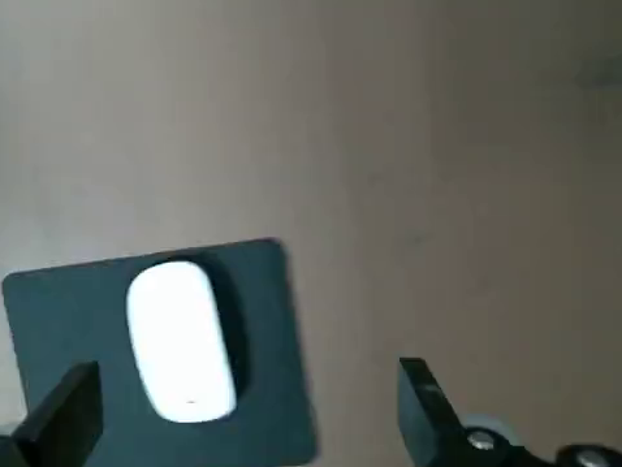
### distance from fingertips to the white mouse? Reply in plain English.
From the end effector fingertips to the white mouse it is 7.7 in.

